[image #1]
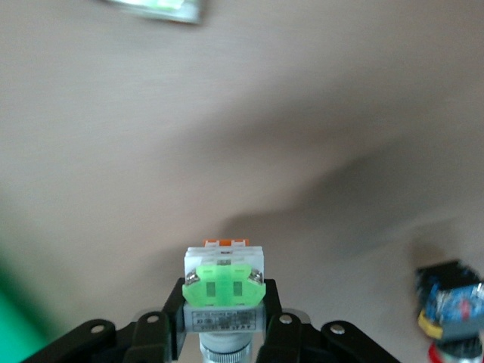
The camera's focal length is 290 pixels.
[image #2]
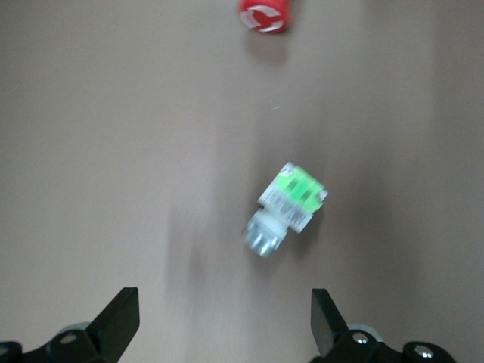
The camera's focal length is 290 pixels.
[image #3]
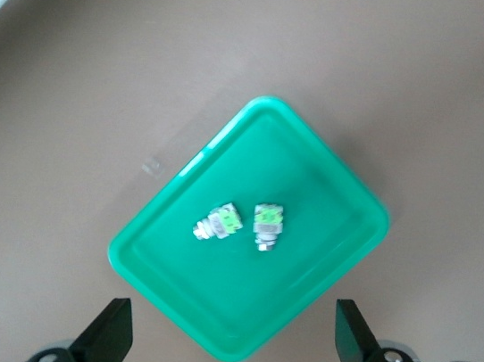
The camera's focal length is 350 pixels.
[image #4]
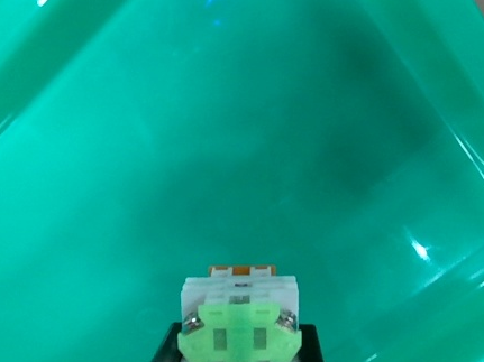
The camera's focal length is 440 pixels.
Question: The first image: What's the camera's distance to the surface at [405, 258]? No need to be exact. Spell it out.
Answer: Twenty-one centimetres

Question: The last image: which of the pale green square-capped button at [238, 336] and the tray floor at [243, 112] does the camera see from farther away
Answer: The tray floor

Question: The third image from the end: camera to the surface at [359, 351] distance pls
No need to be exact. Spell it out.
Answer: Ten centimetres

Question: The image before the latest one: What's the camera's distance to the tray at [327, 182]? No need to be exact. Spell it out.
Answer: Forty-eight centimetres

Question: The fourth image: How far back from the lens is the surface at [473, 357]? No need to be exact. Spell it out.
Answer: Twenty-two centimetres

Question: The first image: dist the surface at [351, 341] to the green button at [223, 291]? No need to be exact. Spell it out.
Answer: Five centimetres

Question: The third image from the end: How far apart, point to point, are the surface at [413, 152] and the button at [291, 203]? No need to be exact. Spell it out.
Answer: Eleven centimetres

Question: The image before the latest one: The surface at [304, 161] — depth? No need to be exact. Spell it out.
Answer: Forty-eight centimetres

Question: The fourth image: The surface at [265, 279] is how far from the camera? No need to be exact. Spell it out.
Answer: Fifteen centimetres

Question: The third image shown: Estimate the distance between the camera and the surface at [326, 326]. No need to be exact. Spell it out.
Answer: Fifty-three centimetres

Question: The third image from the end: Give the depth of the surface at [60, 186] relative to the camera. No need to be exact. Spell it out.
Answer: Twenty-four centimetres

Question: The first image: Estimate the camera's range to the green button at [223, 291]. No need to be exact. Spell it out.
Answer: Thirteen centimetres

